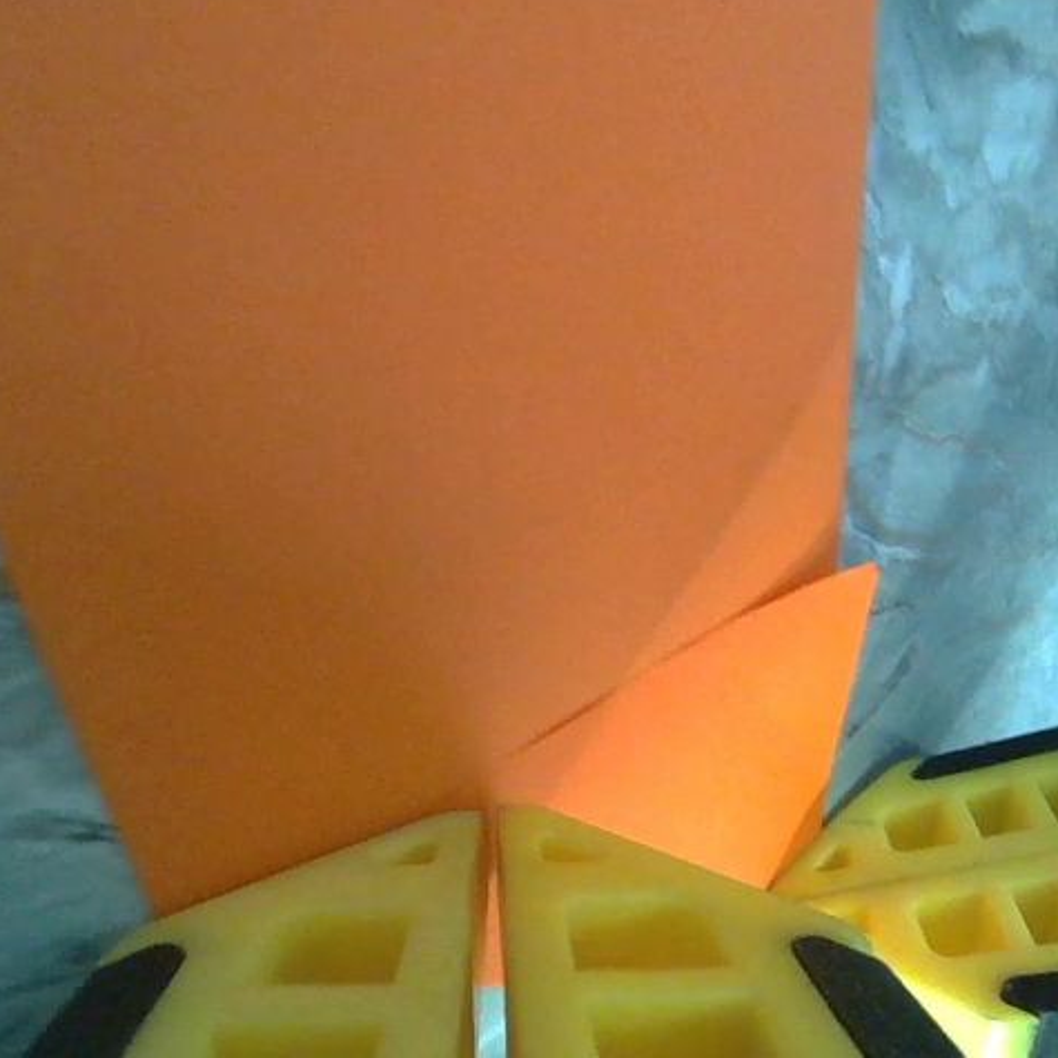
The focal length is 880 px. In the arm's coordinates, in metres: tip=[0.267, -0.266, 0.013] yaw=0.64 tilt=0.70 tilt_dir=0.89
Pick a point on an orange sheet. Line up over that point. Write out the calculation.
Orange sheet: at (379, 339)
Where the gripper would land: (477, 851)
Offset right in the picture ≈ -0.011 m
Offset up in the picture ≈ 0.054 m
Picture right, in the arm's axes = (cos(yaw), sin(yaw)) = (cos(0.64), sin(0.64)) = (0.802, 0.597)
Picture up, in the arm's axes = (-sin(yaw), cos(yaw)) = (-0.597, 0.802)
Move = offset right * picture right + offset up * picture up = -0.011 * (0.802, 0.597) + 0.054 * (-0.597, 0.802) = (-0.041, 0.037) m
New position = tip + move = (0.267, -0.266) + (-0.041, 0.037) = (0.226, -0.229) m
Distance to move = sqrt((-0.041)^2 + 0.037^2) = 0.055 m
Lined up to begin with (within 0.02 m)? 0.055 >= 0.02, so no
